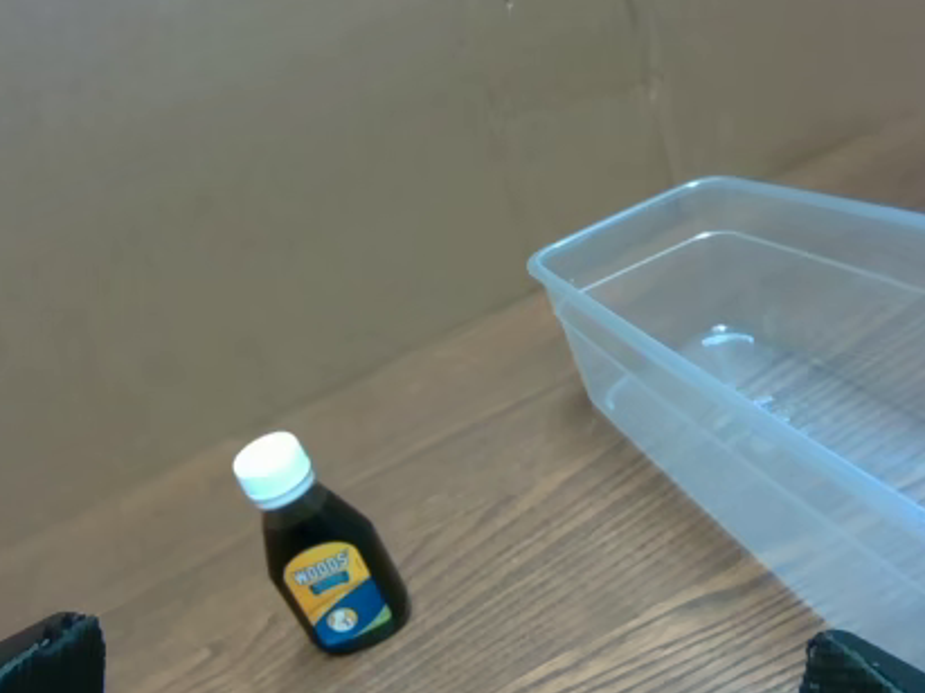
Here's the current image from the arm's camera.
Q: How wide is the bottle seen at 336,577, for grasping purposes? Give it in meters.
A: ~0.048 meters.
